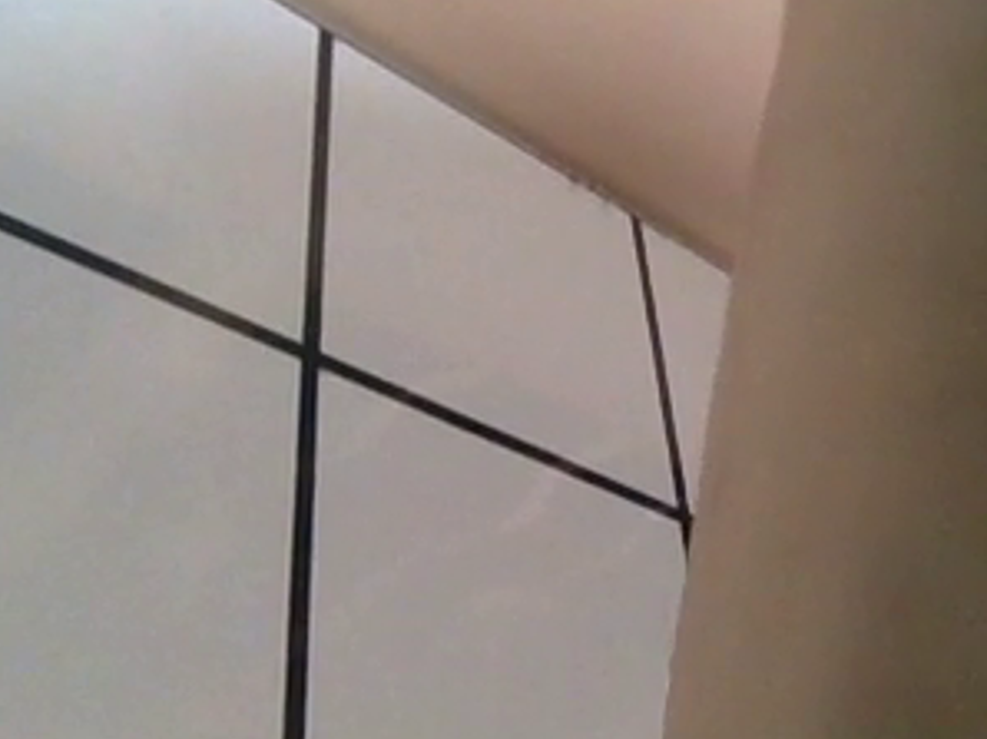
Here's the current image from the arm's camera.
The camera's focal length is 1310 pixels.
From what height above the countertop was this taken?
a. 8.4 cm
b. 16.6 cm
b. 16.6 cm
